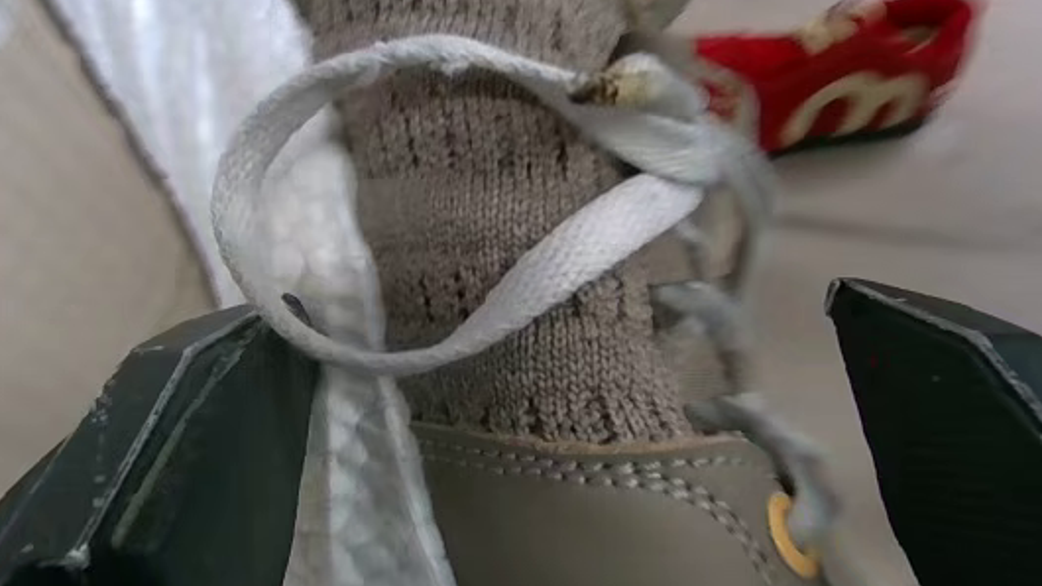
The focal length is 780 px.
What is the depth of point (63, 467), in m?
0.06
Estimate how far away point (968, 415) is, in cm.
7.3
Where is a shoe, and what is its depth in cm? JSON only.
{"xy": [864, 75], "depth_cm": 35.1}
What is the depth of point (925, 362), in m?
0.08
